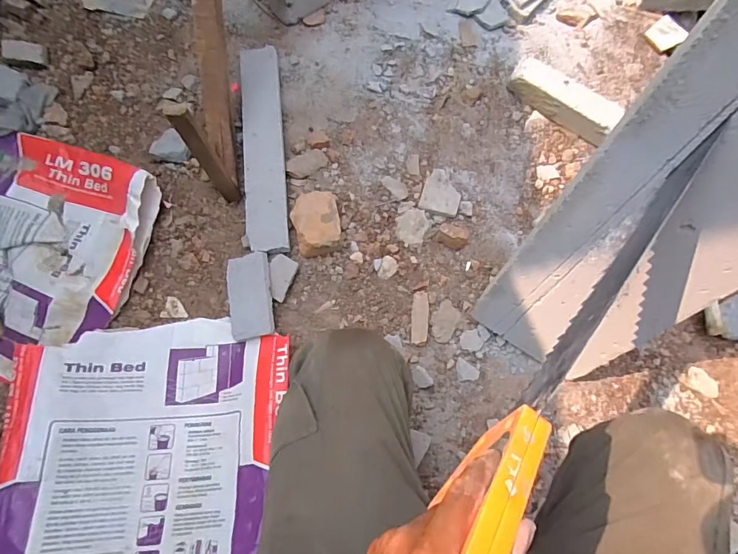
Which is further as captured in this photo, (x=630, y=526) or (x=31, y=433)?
(x=31, y=433)

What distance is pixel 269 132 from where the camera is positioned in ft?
2.758

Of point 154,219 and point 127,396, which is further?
point 154,219

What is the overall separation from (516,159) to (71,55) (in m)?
0.949

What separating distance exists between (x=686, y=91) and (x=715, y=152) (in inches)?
2.44

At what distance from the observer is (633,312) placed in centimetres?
56.9

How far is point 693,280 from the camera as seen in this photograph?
0.492 metres

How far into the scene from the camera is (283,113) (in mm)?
885

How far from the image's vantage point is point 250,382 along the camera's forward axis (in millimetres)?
700

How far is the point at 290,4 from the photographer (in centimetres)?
91.3

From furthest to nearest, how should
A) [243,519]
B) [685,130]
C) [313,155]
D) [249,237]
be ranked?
[313,155] → [249,237] → [243,519] → [685,130]

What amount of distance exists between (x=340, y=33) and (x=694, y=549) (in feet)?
3.304

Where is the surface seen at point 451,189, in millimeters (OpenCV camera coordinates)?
(157, -167, 847)

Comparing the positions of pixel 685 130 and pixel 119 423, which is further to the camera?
pixel 119 423

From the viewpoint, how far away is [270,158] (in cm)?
81.9

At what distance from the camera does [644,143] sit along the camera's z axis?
0.428 meters

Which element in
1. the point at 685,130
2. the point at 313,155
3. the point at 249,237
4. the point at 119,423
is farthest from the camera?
the point at 313,155

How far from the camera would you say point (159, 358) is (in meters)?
0.713

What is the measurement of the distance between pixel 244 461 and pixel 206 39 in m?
0.684

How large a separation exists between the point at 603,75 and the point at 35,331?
1215mm

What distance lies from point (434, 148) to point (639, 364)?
537mm

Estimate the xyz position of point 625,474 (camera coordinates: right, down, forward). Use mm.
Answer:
(258, 199, 449)

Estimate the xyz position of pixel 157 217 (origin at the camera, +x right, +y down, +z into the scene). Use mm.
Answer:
(-392, -110, 799)
